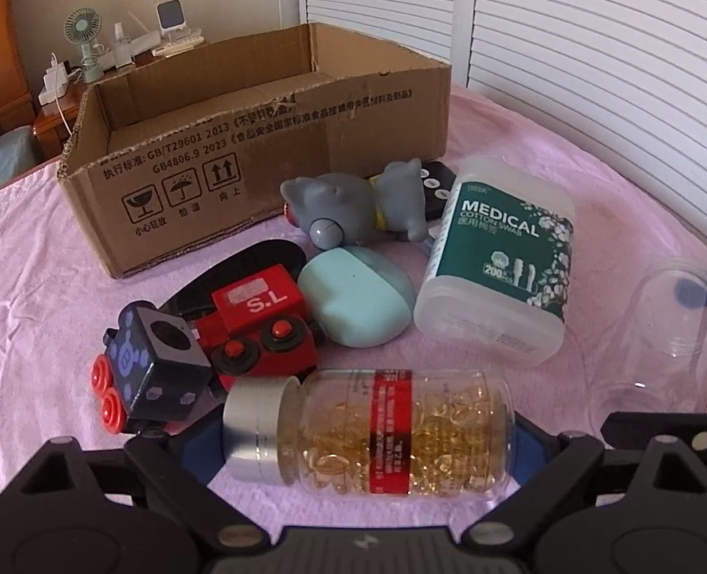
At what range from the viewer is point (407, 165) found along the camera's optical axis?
21.5 centimetres

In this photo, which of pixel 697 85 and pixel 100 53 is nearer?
pixel 697 85

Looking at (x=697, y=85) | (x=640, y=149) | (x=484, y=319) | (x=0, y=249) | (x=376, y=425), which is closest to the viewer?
(x=376, y=425)

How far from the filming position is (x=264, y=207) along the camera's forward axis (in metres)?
0.257

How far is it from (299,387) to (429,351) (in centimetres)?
7.5

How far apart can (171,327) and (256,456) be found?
0.212 ft

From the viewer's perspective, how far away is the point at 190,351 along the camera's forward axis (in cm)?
15.2

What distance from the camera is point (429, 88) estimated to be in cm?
25.7

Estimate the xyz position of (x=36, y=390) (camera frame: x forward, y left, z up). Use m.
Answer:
(0.180, 0.172, -0.053)

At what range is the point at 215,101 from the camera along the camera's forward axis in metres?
0.401

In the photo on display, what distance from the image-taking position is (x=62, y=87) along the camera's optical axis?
788 millimetres

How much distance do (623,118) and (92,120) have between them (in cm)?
59.2

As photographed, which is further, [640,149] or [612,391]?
[640,149]

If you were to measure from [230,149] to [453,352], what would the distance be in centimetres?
15.8

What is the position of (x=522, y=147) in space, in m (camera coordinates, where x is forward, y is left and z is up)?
(0.331, -0.142, 0.120)

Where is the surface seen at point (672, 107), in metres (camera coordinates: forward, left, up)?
(0.368, -0.375, 0.220)

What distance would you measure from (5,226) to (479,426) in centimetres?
41.3

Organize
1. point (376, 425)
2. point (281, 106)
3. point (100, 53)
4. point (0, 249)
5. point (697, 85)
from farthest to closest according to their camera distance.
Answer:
point (100, 53) > point (697, 85) > point (0, 249) > point (281, 106) > point (376, 425)

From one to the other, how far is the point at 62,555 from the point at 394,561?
0.051 meters

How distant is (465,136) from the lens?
1.128ft

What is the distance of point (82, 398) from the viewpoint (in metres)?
0.177

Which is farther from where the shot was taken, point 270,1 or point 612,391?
point 270,1

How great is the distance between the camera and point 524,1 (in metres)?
0.484
